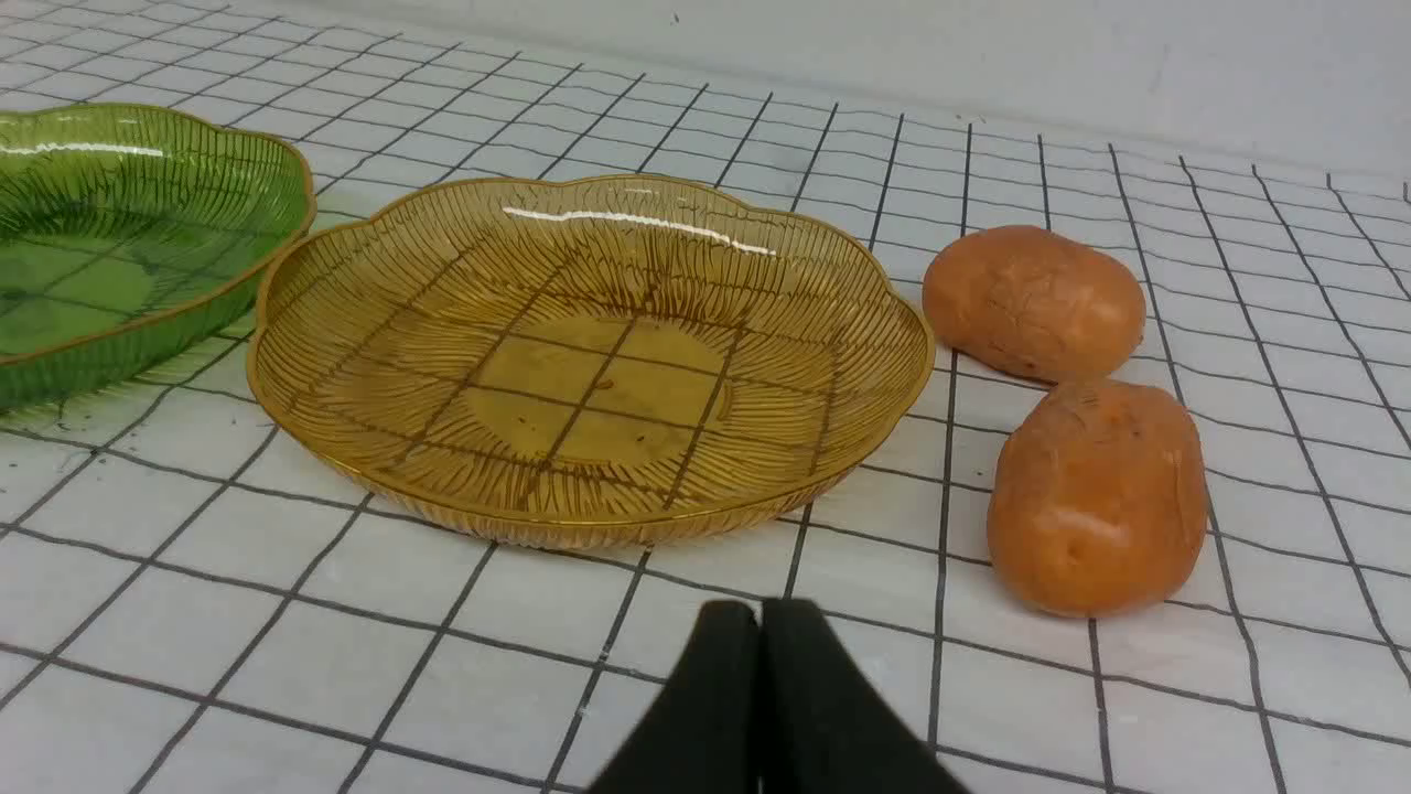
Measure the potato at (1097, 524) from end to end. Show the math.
Real size ≈ 7.5 cm
Opposite edges: (1097, 381), (1097, 614)
Apparent size = 614 - 381 = 233 px
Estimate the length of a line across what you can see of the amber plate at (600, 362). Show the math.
Real size ≈ 23.7 cm
Opposite edges: (248, 371), (933, 352)
Apparent size = √((933 - 248)² + (371 - 352)²) = 685 px
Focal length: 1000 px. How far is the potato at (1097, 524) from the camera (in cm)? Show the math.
Distance = focal length · real size / apparent size = 1000 · 7.5 / 233 = 32.2 cm
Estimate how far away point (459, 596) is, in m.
0.31
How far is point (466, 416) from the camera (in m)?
0.38
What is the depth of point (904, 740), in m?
0.08
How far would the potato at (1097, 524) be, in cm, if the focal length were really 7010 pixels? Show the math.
Distance = focal length · real size / apparent size = 7010 · 7.5 / 233 = 225.6 cm
